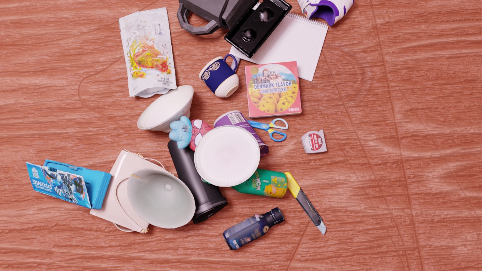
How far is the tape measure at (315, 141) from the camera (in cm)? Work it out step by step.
Endpoints: (302, 144), (325, 139)
Physical size ~ 6.2 cm
Size in pixels = sqrt((325 - 302)**2 + (144 - 139)**2) = 24 px
Focal length ~ 350 px
Distance from the camera = focal length * physical size / size in pixels = 350 * 6.2 / 24 = 90.4 cm
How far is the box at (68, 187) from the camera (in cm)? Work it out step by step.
Endpoints: (26, 166), (108, 185)
Physical size ~ 20.8 cm
Size in pixels = sqrt((108 - 26)**2 + (185 - 166)**2) = 84 px
Distance from the camera = focal length * physical size / size in pixels = 350 * 20.8 / 84 = 86.7 cm
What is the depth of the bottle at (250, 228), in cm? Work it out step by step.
Endpoints: (226, 241), (281, 212)
Physical size ~ 16.1 cm
Size in pixels = sqrt((281 - 226)**2 + (241 - 212)**2) = 62 px
Distance from the camera = focal length * physical size / size in pixels = 350 * 16.1 / 62 = 90.9 cm
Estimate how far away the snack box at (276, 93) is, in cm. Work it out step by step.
Endpoints: (271, 63), (276, 115)
Physical size ~ 14.5 cm
Size in pixels = sqrt((276 - 271)**2 + (115 - 63)**2) = 52 px
Distance from the camera = focal length * physical size / size in pixels = 350 * 14.5 / 52 = 97.6 cm
